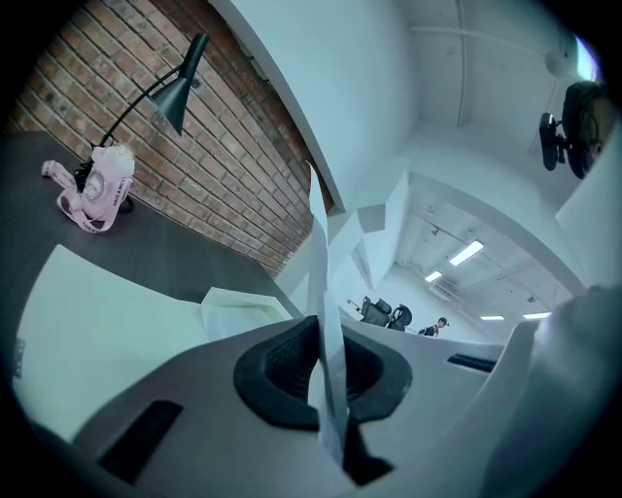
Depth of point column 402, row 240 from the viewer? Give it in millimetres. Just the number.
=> 4099
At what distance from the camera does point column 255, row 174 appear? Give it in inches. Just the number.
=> 24.5
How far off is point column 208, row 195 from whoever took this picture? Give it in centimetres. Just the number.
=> 52.4
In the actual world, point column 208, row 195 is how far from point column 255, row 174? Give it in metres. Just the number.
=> 0.229
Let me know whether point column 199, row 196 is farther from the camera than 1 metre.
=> no
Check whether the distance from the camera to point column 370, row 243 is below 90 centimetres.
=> no
